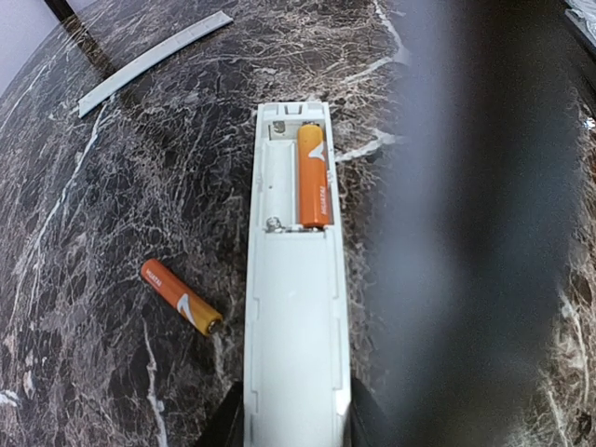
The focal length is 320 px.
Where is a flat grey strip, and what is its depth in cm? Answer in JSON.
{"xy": [154, 60], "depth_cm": 21.9}
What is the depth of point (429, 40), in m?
0.165
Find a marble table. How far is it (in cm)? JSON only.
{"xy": [84, 232], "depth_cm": 15.9}
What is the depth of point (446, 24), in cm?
17.1
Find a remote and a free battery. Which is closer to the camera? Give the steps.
Remote: pixel (293, 307), depth ≈ 8.7 cm
Free battery: pixel (182, 298), depth ≈ 11.7 cm
Comparison: 8.7 < 11.7
Answer: remote
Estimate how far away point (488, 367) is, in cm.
9.0
